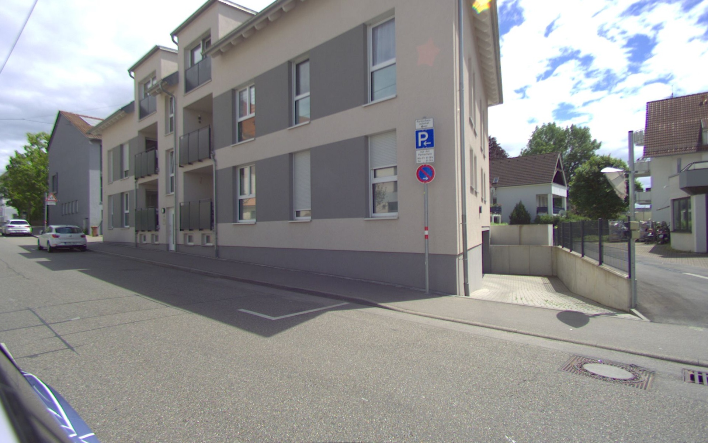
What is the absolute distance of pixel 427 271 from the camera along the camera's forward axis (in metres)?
8.39

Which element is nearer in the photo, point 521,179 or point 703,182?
point 703,182

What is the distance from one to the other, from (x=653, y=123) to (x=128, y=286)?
41.6 meters

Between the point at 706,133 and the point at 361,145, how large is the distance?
33844mm

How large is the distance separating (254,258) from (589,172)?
41.1 m

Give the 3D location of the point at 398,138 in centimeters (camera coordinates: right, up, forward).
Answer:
(120, 193, 893)

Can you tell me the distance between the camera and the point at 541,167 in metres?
50.1

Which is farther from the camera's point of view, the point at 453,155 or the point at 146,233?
the point at 146,233

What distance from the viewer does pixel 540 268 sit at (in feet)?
59.2

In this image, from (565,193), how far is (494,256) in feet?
136

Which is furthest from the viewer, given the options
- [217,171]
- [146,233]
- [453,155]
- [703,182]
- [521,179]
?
[521,179]

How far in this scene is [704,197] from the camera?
1624cm

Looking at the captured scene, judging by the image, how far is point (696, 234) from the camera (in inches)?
658

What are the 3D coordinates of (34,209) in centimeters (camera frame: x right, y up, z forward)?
(-5234, 166, 6134)

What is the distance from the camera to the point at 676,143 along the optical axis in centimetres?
3021

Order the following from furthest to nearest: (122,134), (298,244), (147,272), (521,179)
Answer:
(521,179) > (122,134) > (147,272) > (298,244)

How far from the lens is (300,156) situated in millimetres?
11620

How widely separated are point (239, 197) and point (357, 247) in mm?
6304

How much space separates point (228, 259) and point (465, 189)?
9753 millimetres

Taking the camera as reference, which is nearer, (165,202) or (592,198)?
(165,202)

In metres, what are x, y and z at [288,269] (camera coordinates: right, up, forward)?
(-1.92, -1.50, 11.65)

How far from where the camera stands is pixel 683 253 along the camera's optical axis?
16760 millimetres

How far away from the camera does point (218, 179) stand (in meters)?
14.6
